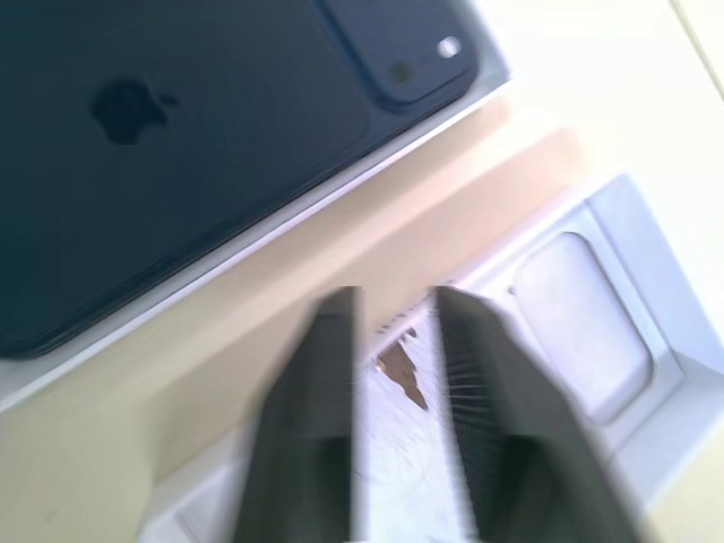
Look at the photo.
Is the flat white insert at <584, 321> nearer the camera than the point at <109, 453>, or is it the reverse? the point at <109, 453>
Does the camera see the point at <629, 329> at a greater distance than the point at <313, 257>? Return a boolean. true
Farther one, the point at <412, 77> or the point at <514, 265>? the point at <514, 265>
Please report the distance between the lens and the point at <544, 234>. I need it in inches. about 7.2 inches
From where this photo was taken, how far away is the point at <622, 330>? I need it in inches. about 7.6 inches
